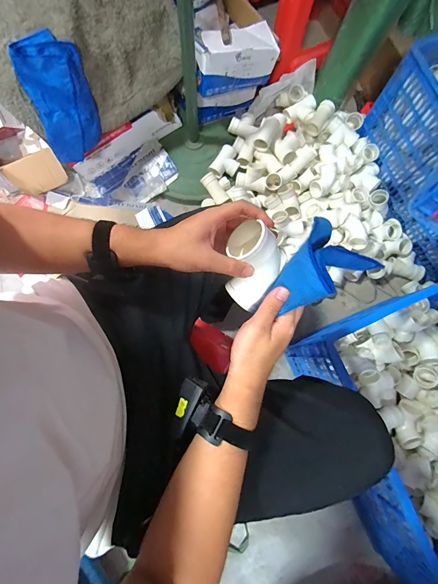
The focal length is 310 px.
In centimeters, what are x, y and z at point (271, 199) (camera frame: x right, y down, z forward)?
(18.0, -32.1, 107.1)

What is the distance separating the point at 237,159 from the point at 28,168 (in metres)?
0.727

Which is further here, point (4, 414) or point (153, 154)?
point (153, 154)

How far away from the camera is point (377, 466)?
41.4cm

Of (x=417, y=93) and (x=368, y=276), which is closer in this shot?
(x=417, y=93)

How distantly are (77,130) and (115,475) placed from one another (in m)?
0.897

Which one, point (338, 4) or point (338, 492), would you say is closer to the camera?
point (338, 492)

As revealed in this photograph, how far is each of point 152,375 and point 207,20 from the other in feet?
3.846

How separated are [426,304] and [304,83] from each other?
850mm

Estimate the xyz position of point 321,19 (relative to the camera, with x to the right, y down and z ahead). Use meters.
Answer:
(0.413, -1.109, 1.249)

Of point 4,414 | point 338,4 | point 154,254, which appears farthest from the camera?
point 338,4

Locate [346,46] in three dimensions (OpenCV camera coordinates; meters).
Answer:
(0.394, -0.766, 0.964)

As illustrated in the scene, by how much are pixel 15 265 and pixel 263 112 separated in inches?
42.58

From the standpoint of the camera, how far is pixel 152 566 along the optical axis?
1.007 feet

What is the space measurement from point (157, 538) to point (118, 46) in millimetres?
1052

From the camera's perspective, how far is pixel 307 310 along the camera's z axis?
1.107m

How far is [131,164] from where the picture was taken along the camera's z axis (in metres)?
1.133

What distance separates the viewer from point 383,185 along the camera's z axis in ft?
3.455

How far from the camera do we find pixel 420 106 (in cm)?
84.7

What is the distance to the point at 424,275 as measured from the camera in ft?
3.437

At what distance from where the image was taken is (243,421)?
0.340 m

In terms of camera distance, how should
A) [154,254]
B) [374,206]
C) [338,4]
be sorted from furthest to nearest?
1. [338,4]
2. [374,206]
3. [154,254]

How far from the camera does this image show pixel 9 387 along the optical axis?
0.243m
